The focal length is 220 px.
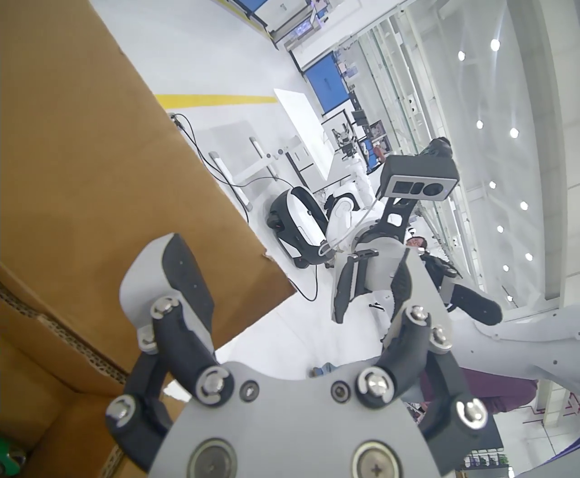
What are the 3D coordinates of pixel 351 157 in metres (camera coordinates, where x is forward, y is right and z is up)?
(1.331, 0.350, 0.506)

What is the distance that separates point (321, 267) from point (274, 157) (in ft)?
4.961

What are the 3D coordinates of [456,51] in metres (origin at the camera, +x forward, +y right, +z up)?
(5.771, 4.750, 5.538)

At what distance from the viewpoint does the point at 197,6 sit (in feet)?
7.071

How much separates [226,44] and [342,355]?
152.32 inches

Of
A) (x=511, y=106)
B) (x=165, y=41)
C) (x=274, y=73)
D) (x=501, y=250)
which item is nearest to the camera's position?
(x=165, y=41)

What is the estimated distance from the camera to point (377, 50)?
6.463 metres

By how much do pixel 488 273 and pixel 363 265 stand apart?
9624 millimetres

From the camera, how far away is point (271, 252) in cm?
180.3

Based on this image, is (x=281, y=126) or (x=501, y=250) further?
(x=501, y=250)

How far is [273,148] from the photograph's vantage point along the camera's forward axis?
259.5 centimetres

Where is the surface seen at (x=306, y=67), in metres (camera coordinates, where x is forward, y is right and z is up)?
(6.260, 0.341, 5.135)

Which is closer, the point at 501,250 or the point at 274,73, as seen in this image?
the point at 274,73

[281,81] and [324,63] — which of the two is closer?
[281,81]

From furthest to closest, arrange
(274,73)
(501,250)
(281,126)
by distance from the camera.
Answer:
(501,250) > (274,73) > (281,126)

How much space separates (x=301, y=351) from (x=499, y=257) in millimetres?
8454

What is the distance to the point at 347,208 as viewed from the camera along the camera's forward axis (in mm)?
1708

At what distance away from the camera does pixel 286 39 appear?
17.473 ft

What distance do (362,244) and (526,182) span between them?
810.5 centimetres

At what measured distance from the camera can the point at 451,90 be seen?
6.300m

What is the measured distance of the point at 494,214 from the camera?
6.557 meters

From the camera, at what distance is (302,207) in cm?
183.1

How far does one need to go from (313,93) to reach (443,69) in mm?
4081
